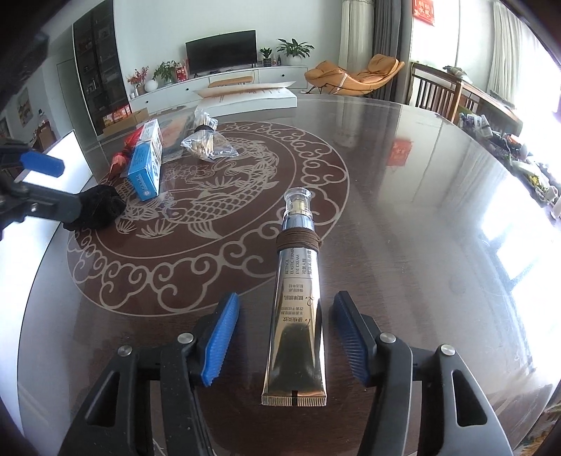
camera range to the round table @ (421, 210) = 180 millimeters
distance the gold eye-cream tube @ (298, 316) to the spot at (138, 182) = 199 millimeters
